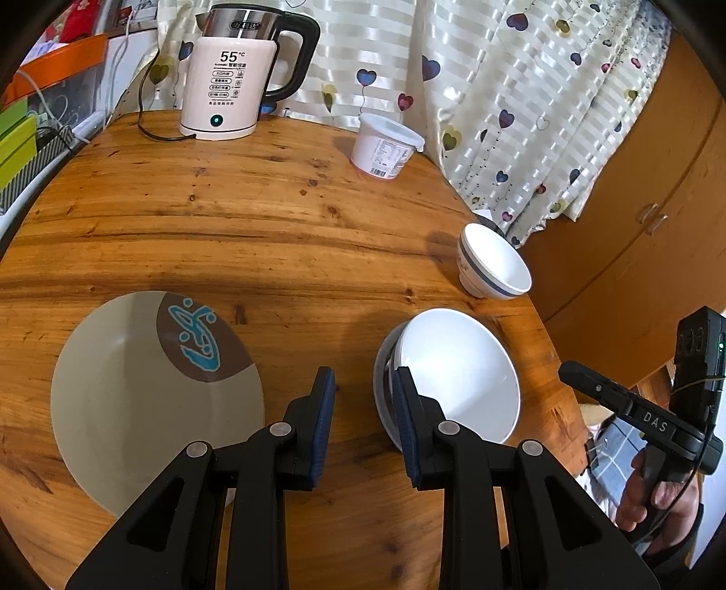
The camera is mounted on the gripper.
please estimate depth for the point at (360,246)
31.3 cm

Which is at a greater distance from the camera, the point at (376,426) or the point at (389,135)?
the point at (389,135)

How much distance separates the camera from the point at (311,329)?
22.7 cm

For this image, determine the depth of the point at (160,468).
11.7 cm

closer to camera: the point at (328,328) or the point at (242,153)?
the point at (328,328)

What is the Euclidean distance between the point at (389,135) and the point at (160,468)?
46.5 cm

How much distance lies between the point at (242,153) and the point at (376,426), point to point?
39.8 cm

